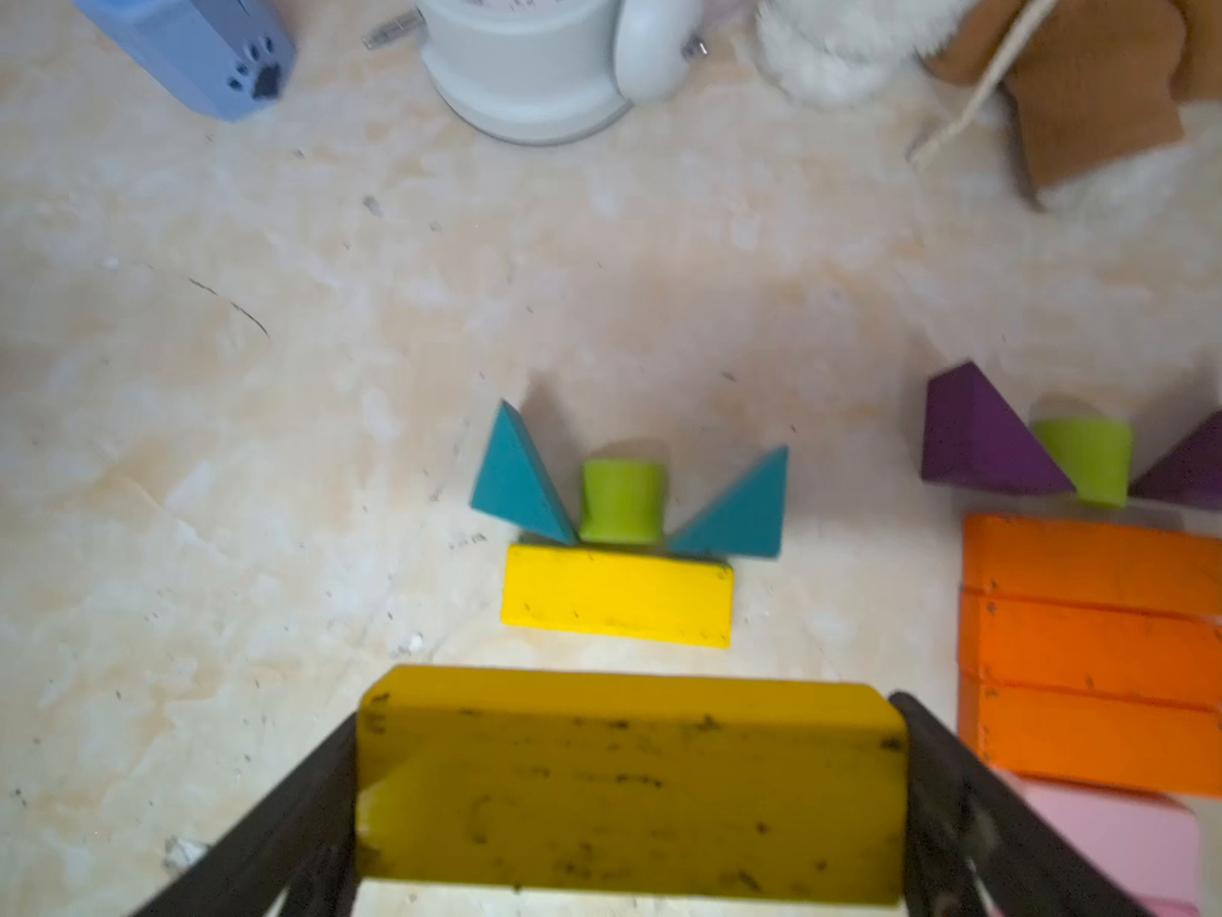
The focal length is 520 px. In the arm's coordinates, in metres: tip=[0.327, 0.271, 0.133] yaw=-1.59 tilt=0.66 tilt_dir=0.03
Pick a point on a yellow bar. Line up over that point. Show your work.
Yellow bar: pixel (628, 801)
Spot straight below the gripper: (612, 745)
Error right in the picture ≈ 0.003 m
Error up in the picture ≈ -0.001 m
Picture right, in the arm's axes = (cos(yaw), sin(yaw)) = (cos(-1.59), sin(-1.59)) = (-0.019, -1.000)
Picture up, in the arm's axes = (-sin(yaw), cos(yaw)) = (1.000, -0.019)
Move = error right × picture right + error up × picture up = 0.003 × (-0.019, -1.000) + (-0.001) × (1.000, -0.019) = (-0.001, -0.003) m
Goal = tip + move = (0.327, 0.271) + (-0.001, -0.003) = (0.326, 0.268) m
Distance to move = √((-0.001)² + (-0.003)²) = 0.003 m
Lined up before moving (within 0.02 m)? 0.003 < 0.02, so yes
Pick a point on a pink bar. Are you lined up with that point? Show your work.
Pink bar: pixel (1119, 841)
Spot straight below the gripper: (612, 745)
Error right in the picture ≈ 0.178 m
Error up in the picture ≈ -0.059 m
Picture right, in the arm's axes = (cos(yaw), sin(yaw)) = (cos(-1.59), sin(-1.59)) = (-0.019, -1.000)
Picture up, in the arm's axes = (-sin(yaw), cos(yaw)) = (1.000, -0.019)
Move = error right × picture right + error up × picture up = 0.178 × (-0.019, -1.000) + (-0.059) × (1.000, -0.019) = (-0.062, -0.177) m
Goal = tip + move = (0.327, 0.271) + (-0.062, -0.177) = (0.265, 0.094) m
Distance to move = √((-0.062)² + (-0.177)²) = 0.188 m
Lined up (within 0.02 m)? 0.188 ≥ 0.02, so no
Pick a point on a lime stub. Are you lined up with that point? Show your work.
Lime stub: pixel (1082, 461)
Spot straight below the gripper: (612, 745)
Error right in the picture ≈ 0.180 m
Error up in the picture ≈ 0.068 m
Picture right, in the arm's axes = (cos(yaw), sin(yaw)) = (cos(-1.59), sin(-1.59)) = (-0.019, -1.000)
Picture up, in the arm's axes = (-sin(yaw), cos(yaw)) = (1.000, -0.019)
Move = error right × picture right + error up × picture up = 0.180 × (-0.019, -1.000) + 0.068 × (1.000, -0.019) = (0.065, -0.181) m
Goal = tip + move = (0.327, 0.271) + (0.065, -0.181) = (0.392, 0.090) m
Distance to move = √(0.065² + (-0.181)²) = 0.192 m
Lined up (within 0.02 m)? 0.192 ≥ 0.02, so no
